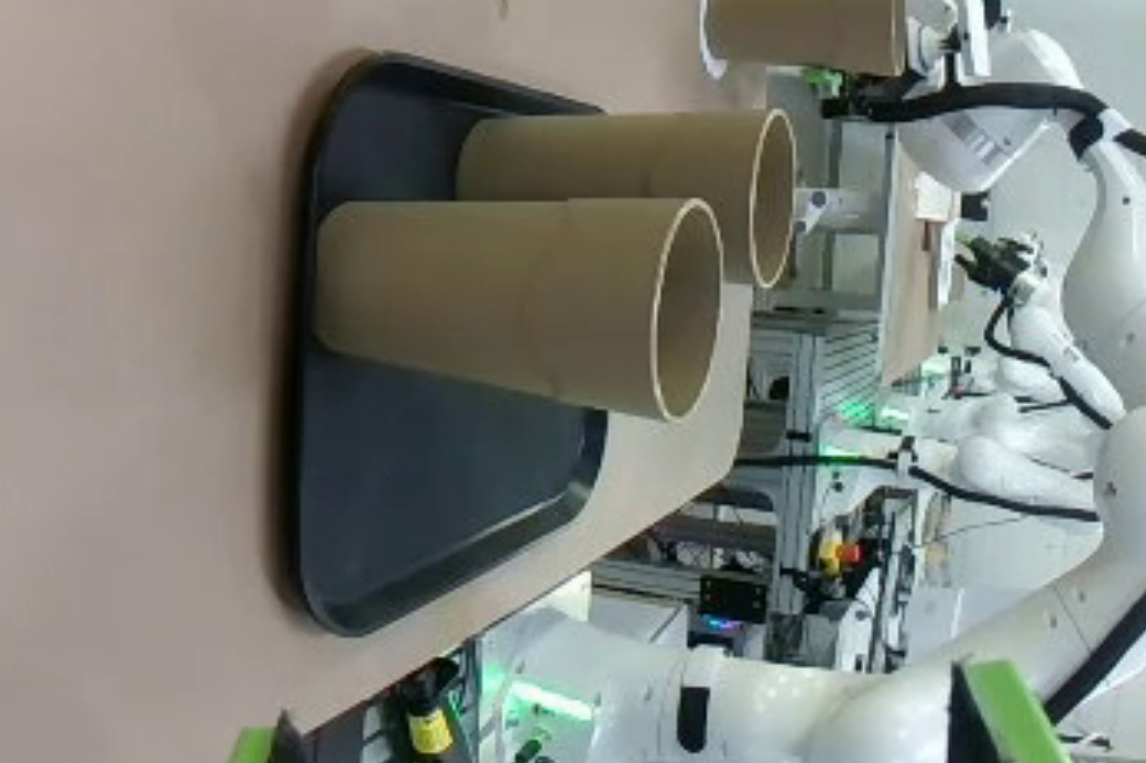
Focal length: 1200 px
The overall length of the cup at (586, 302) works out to 0.168 metres.
